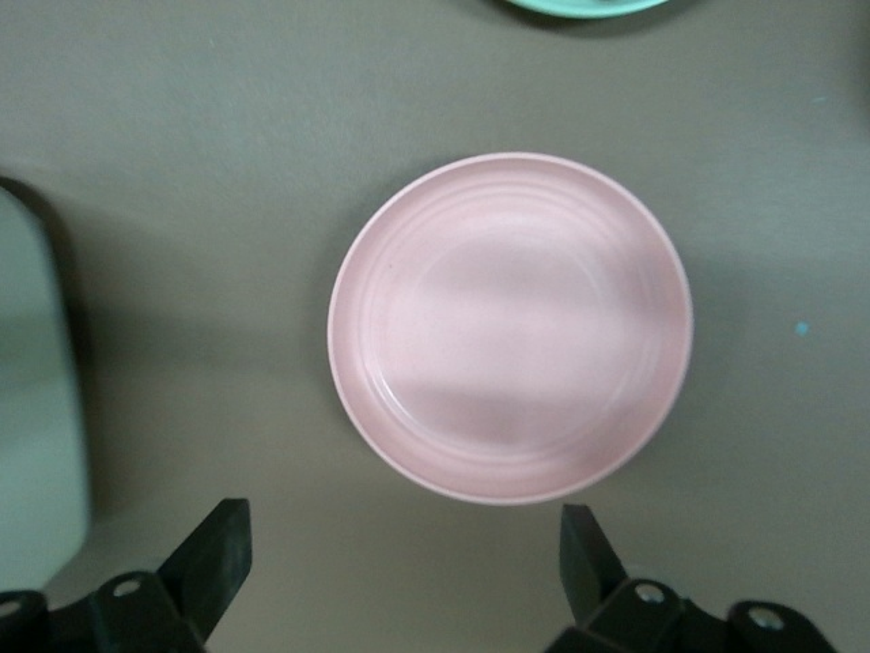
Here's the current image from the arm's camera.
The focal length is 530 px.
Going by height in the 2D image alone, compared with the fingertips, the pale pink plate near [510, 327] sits higher.
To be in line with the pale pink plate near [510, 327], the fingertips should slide 5.2 cm to the right.
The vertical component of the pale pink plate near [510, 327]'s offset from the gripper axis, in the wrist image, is 5.2 cm up.
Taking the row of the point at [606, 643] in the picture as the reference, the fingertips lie above it.
